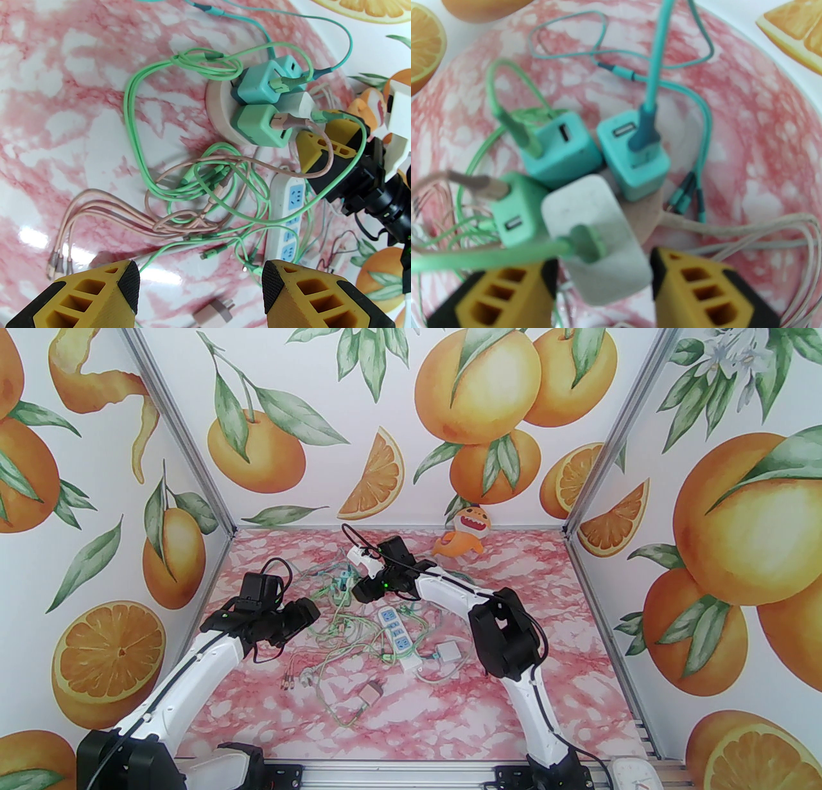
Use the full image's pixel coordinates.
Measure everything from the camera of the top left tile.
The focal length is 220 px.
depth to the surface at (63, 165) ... 0.16 meters
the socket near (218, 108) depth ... 0.21 meters
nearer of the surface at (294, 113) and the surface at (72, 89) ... the surface at (72, 89)
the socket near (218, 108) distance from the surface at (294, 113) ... 0.08 meters
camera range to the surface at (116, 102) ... 0.18 meters
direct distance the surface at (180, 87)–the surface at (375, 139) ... 0.22 meters
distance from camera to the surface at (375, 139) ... 0.17 meters
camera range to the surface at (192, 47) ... 0.21 meters
